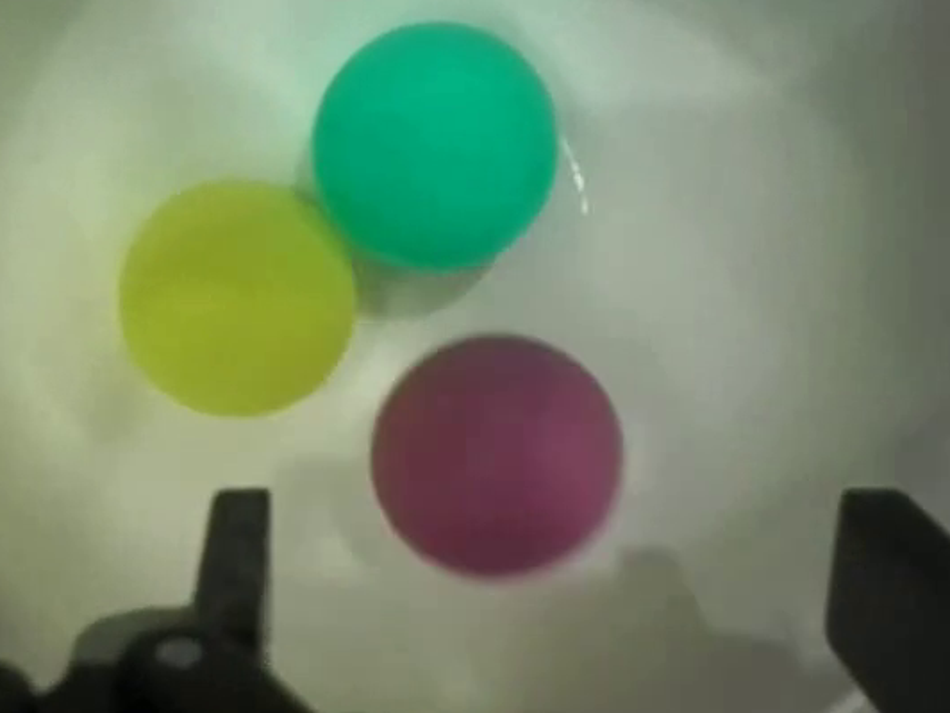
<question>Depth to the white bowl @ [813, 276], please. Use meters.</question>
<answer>0.218 m.</answer>
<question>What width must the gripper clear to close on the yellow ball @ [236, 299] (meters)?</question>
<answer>0.040 m.</answer>
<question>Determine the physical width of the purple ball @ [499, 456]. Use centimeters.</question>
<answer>4.5 cm.</answer>
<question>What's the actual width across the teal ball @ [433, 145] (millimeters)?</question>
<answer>40 mm.</answer>
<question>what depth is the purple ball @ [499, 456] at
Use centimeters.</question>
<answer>22.9 cm.</answer>
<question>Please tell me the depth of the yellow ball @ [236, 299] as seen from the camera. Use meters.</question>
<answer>0.212 m.</answer>
